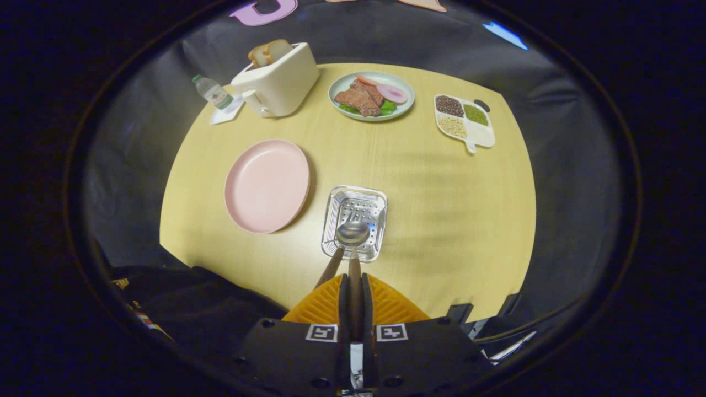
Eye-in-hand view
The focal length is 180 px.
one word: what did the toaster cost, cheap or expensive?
Unknown

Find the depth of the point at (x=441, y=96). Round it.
34 cm

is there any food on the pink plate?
No, it's empty.

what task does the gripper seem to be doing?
Picking up or placing a utensil at the metal basket, likely food prep.

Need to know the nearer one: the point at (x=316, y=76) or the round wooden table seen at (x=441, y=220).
The round wooden table seen at (x=441, y=220)

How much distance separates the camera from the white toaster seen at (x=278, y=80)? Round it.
24 cm

